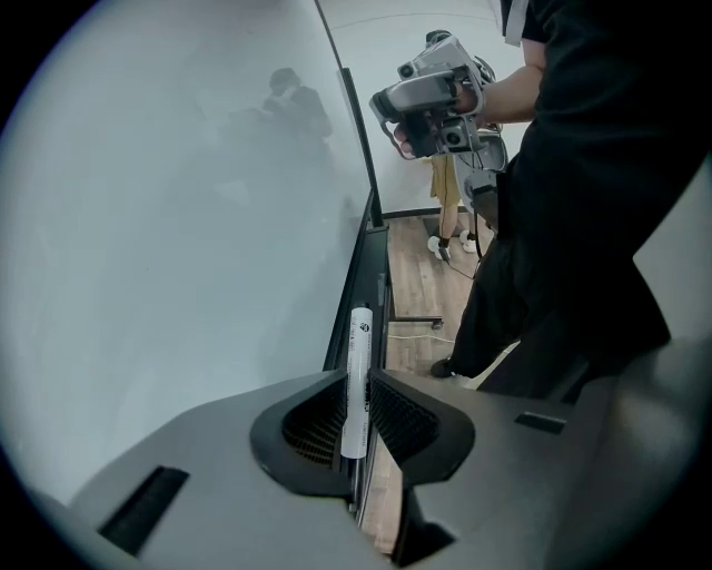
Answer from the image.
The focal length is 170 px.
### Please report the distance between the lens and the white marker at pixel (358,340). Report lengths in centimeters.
Roughly 11.2 centimeters.

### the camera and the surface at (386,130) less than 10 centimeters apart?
No.

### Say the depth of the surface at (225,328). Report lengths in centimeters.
Roughly 6.5 centimeters.

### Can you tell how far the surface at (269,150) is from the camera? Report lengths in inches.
Roughly 3.5 inches.

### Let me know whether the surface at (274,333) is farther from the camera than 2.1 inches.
Yes.

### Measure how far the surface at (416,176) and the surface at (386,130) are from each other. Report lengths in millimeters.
Roughly 1570 millimeters.

